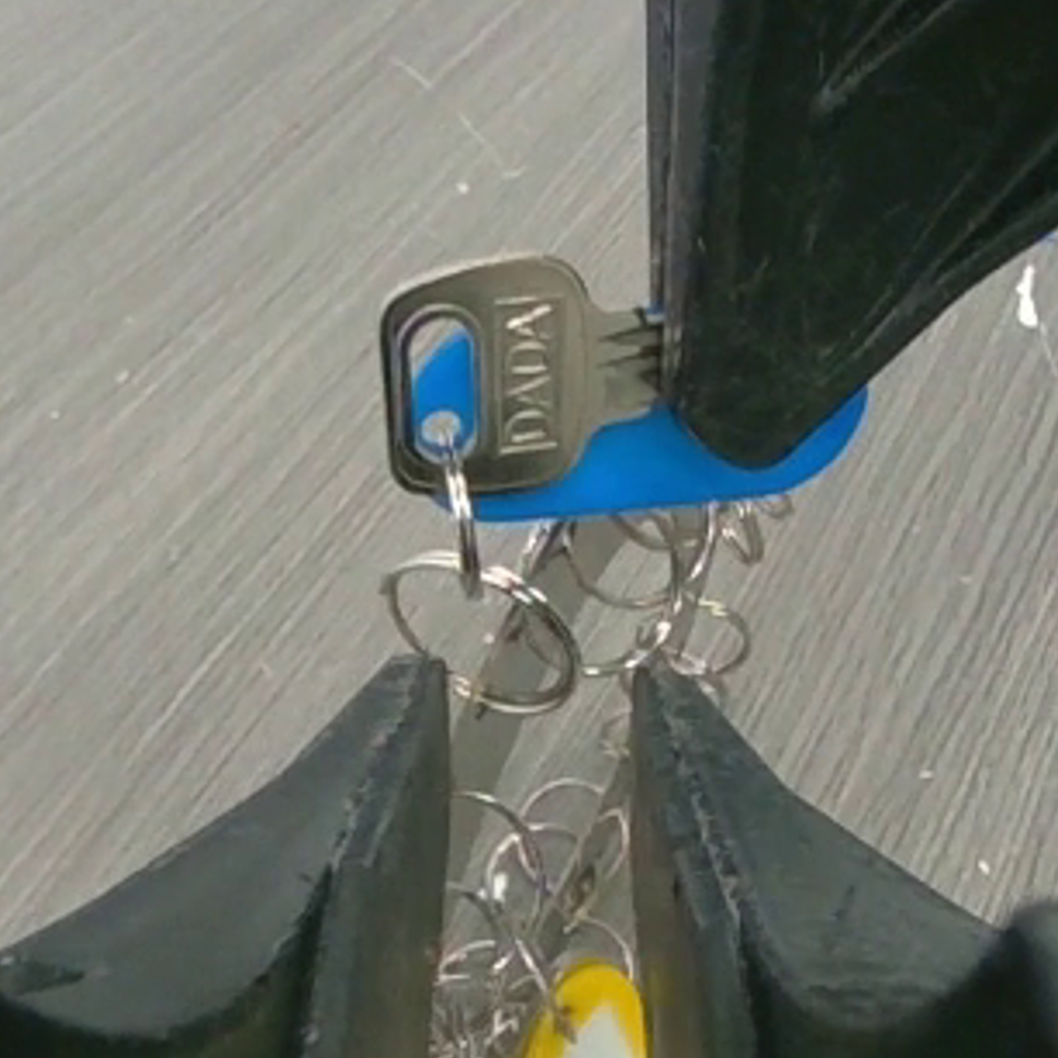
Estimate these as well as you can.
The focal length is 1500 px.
Question: the silver key broader than 40 mm
Answer: No

Question: What's the depth of the silver key in this frame?
Answer: 141 mm

Question: How far does the blue tag at pixel x=651, y=471 lie from the point of view of this shot?
Answer: 150 mm

